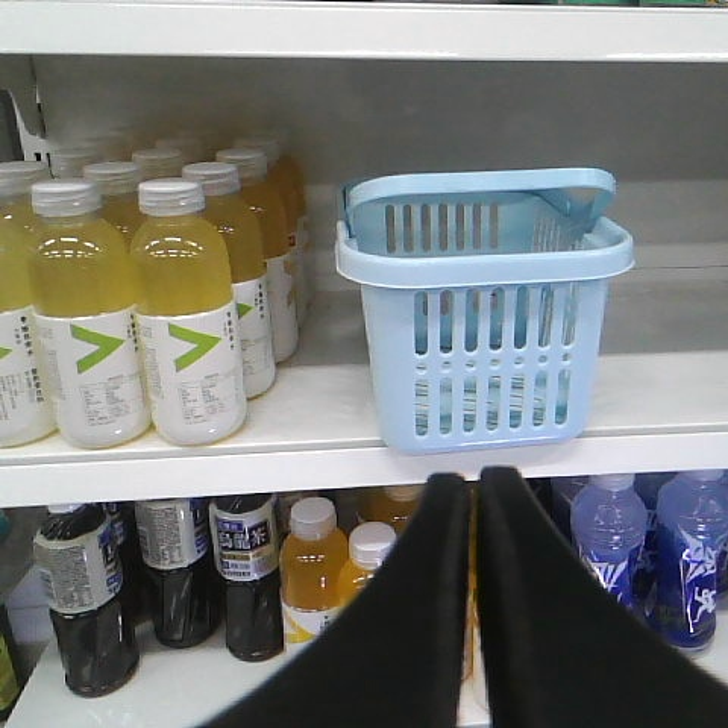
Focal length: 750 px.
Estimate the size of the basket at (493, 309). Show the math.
Physical size ≈ 15.9 cm
Edges: (365, 315), (604, 305)
Apparent size = sqrt((604 - 365)^2 + (315 - 305)^2) = 239 px
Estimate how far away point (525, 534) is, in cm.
9.3
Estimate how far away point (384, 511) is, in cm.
70.4
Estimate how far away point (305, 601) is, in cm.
65.8
